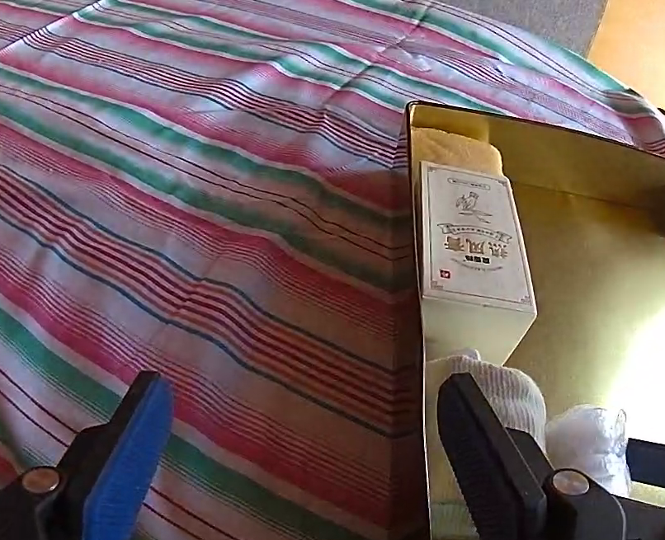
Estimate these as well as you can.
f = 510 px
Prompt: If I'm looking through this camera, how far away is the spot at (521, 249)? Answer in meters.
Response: 0.227 meters.

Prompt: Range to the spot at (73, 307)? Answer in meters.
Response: 0.231 meters.

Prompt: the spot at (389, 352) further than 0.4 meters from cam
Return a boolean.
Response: False

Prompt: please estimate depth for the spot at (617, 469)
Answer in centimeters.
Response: 16.7 centimeters.

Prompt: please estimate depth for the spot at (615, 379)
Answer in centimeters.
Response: 25.0 centimeters.

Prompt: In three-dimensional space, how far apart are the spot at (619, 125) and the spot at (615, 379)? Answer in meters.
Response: 0.314 meters.

